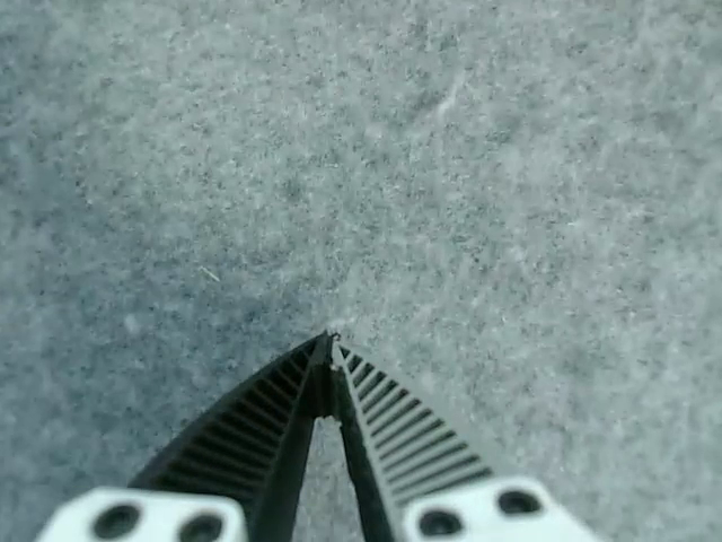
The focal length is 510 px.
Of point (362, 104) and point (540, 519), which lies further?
point (362, 104)

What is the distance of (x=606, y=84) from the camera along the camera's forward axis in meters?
0.146

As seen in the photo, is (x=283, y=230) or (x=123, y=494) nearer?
(x=123, y=494)

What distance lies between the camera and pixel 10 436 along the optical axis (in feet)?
0.435

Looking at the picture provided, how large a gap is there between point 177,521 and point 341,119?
0.356ft

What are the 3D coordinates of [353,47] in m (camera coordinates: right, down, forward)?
(-0.002, -0.064, 0.147)

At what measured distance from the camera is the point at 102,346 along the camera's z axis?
0.136 metres

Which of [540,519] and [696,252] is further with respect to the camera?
[696,252]

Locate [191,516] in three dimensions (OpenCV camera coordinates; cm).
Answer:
(-2.4, 3.4, 7.2)

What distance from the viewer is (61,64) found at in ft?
0.476

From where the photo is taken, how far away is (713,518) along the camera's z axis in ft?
0.431

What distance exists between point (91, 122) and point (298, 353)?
0.291 feet

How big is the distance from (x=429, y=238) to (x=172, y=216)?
0.233 ft

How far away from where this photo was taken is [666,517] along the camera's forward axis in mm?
131

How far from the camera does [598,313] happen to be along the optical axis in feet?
0.451

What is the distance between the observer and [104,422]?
0.437 ft

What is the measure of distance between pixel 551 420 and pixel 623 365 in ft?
0.080

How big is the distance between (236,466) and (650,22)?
162 millimetres

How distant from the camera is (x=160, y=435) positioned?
13.3cm

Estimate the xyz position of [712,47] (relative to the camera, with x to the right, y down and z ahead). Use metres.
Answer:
(0.103, -0.065, 0.148)

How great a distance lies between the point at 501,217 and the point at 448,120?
0.103 feet
